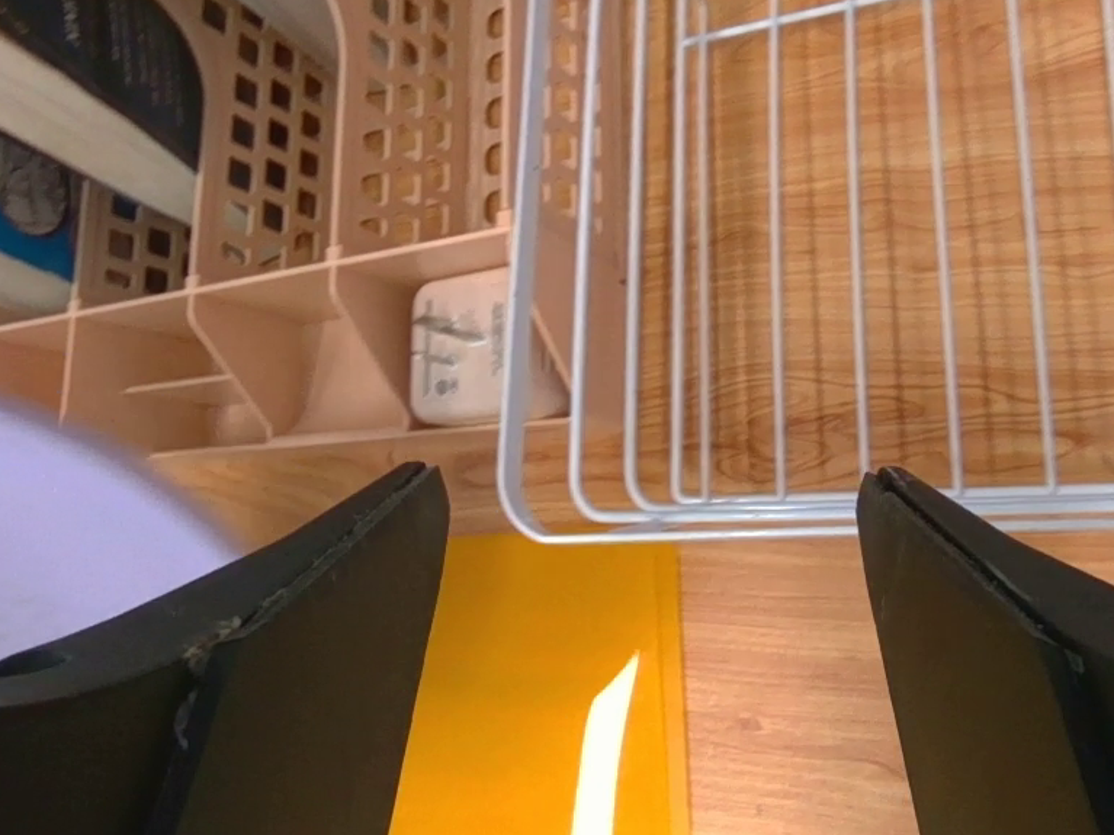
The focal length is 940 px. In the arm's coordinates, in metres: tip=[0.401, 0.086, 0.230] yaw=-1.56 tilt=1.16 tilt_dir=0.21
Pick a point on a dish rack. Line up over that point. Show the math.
Dish rack: at (1090, 176)
Going straight down, the gripper lands at: (902, 549)
Gap right in the picture ≈ 0.075 m
Gap up in the picture ≈ 0.127 m
Picture right, in the arm's axes = (cos(yaw), sin(yaw)) = (cos(-1.56), sin(-1.56)) = (0.011, -1.000)
Picture up, in the arm's axes = (-sin(yaw), cos(yaw)) = (1.000, 0.011)
Move = gap right × picture right + gap up × picture up = 0.075 × (0.011, -1.000) + 0.127 × (1.000, 0.011) = (0.128, -0.074) m
Goal = tip + move = (0.401, 0.086) + (0.128, -0.074) = (0.529, 0.012) m
Distance to move = √(0.128² + (-0.074)²) = 0.148 m
Lined up before the move (within 0.02 m)? 0.148 ≥ 0.02, so no
